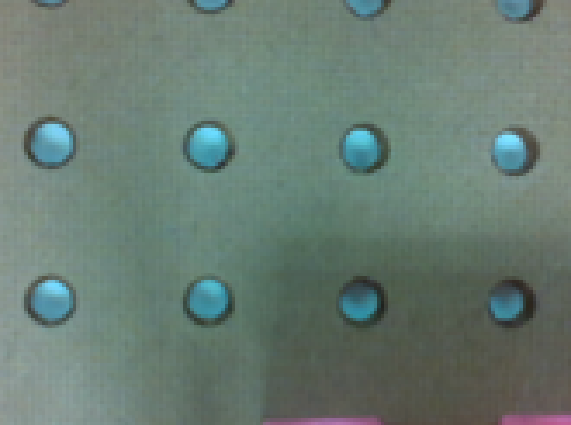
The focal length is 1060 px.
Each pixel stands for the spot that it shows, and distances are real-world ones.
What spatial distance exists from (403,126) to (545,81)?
0.025 metres

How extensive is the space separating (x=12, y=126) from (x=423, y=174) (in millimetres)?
67

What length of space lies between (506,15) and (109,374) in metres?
0.089

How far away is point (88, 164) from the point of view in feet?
0.562

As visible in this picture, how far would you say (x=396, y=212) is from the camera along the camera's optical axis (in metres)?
0.176

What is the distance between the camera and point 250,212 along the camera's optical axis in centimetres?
17.4

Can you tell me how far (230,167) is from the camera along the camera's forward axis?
173mm

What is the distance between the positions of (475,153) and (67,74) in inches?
2.67

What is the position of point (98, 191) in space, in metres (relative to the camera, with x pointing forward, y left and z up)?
(0.171, 0.030, 0.003)

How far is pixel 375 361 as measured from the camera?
0.176 meters

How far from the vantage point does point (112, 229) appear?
172 mm

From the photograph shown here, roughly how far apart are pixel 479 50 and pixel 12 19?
0.076 meters

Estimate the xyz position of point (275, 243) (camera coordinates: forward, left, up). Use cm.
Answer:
(17.4, 0.2, -0.5)

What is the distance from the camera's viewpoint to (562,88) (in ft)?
0.587

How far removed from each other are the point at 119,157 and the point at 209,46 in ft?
0.076

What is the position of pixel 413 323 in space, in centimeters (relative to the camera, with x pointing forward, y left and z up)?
(17.6, -2.1, -1.9)

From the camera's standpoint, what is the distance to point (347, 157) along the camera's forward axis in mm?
178

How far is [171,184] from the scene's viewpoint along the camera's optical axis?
0.173m
